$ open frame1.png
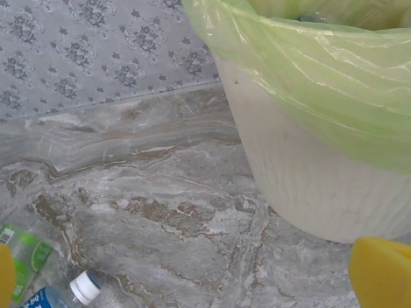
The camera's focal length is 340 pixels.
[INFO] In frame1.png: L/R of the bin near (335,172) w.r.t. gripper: Right.
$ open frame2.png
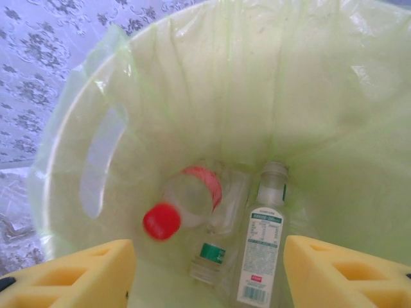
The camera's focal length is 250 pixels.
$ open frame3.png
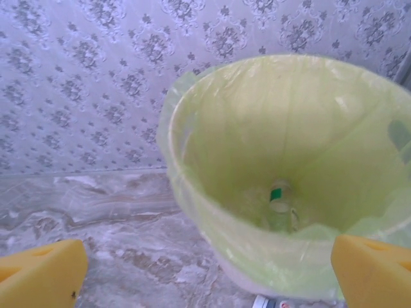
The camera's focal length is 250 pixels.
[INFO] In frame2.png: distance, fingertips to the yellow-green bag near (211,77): 19 cm.
